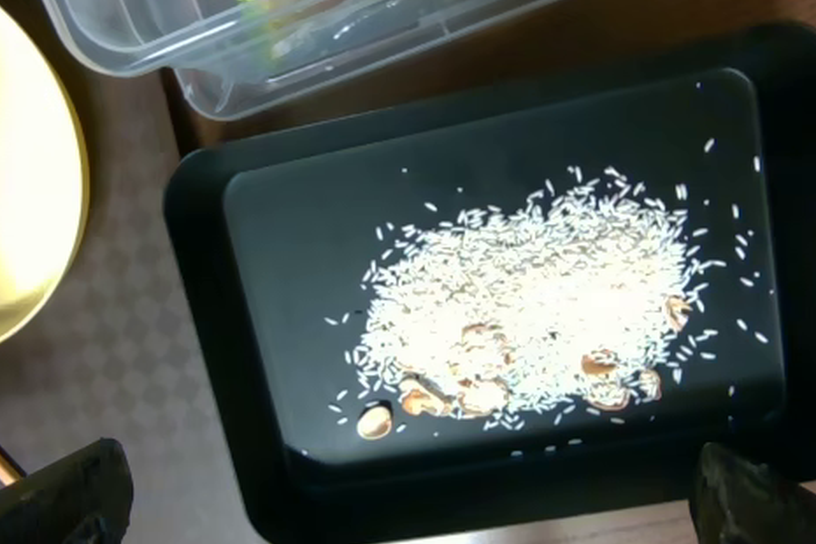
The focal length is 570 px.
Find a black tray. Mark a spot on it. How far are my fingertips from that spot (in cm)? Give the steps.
Where the fingertips would meet: at (402, 492), depth ≈ 9.5 cm
Black tray: at (281, 197), depth ≈ 27.0 cm
Forward = object depth − fingertip depth = 27.0 − 9.5 = 17.5 cm
Right of the fingertips ≈ -5.8 cm
Down from the fingertips ≈ -7.6 cm
Straight-line distance = √(forward² + right² + down²) = √(17.5² + (-5.8)² + (-7.6)²) = 19.9 cm
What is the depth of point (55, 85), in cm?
25.1
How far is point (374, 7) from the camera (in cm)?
24.3
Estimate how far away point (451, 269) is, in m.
0.269
